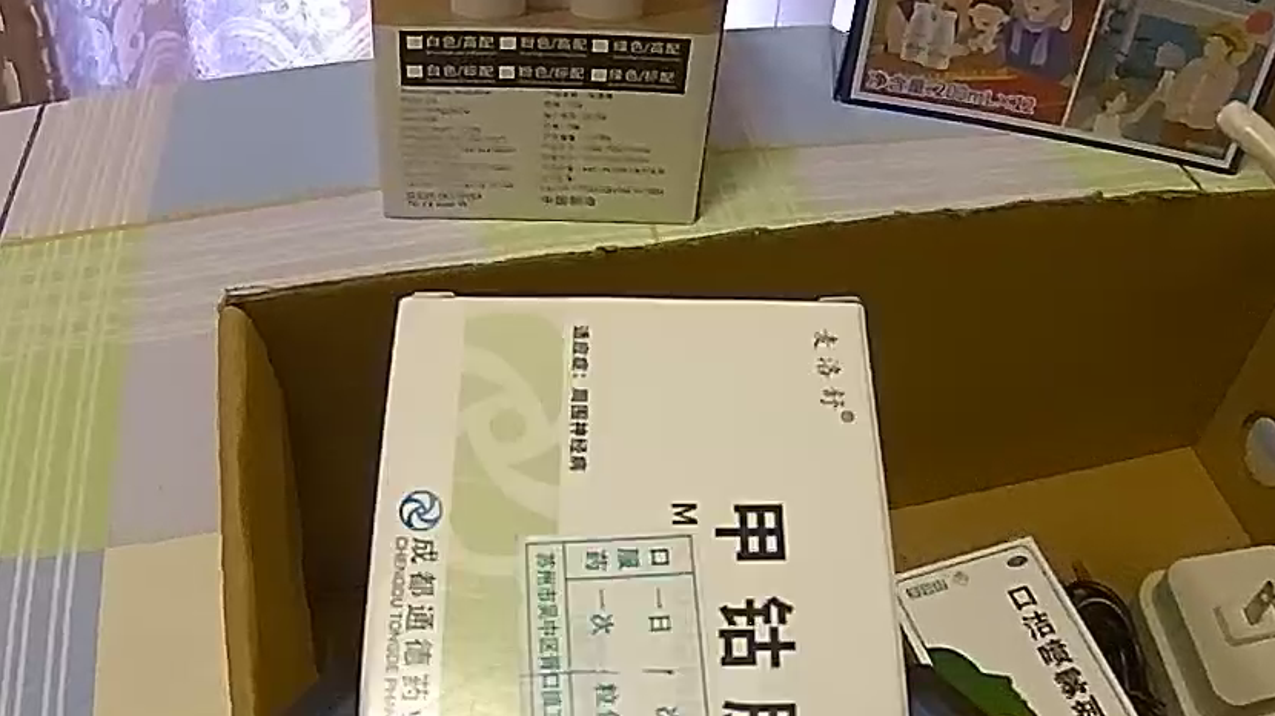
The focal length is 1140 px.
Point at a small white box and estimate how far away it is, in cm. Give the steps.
Position in the image: (630, 638)
Edge pixels: (364, 652), (900, 666)
Apparent size = sqrt((900 - 364)**2 + (666 - 652)**2) = 536 px
Real size ~ 6.7 cm
Distance from the camera = focal length * real size / apparent size = 1140 * 6.7 / 536 = 14.2 cm
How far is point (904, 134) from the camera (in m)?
0.543
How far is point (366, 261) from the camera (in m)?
0.443
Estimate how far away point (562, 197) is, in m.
0.462
